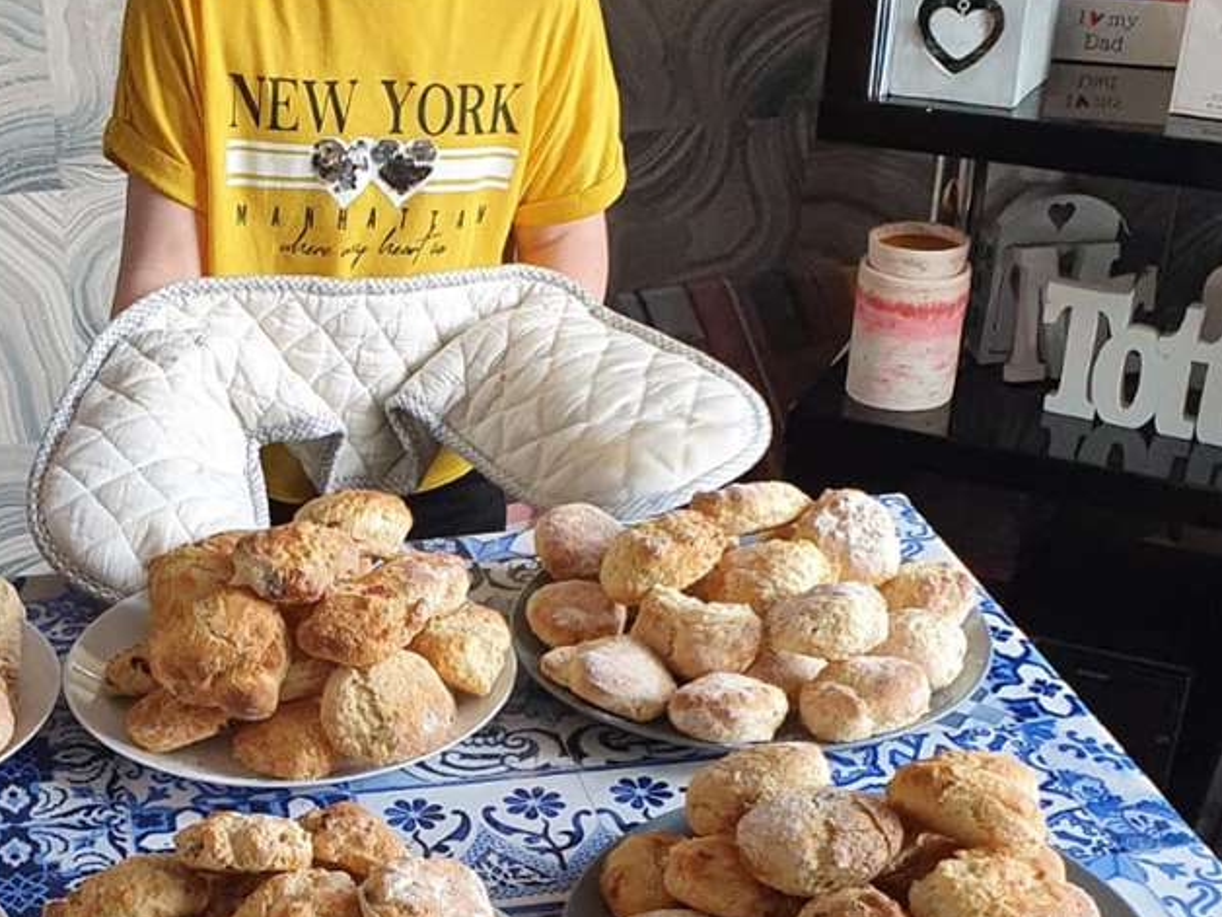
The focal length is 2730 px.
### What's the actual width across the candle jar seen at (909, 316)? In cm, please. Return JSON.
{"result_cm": 8.7}

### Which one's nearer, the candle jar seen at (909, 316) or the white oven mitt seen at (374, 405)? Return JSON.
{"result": "white oven mitt"}

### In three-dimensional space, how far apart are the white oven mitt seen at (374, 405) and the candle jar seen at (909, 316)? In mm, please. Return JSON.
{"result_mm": 713}

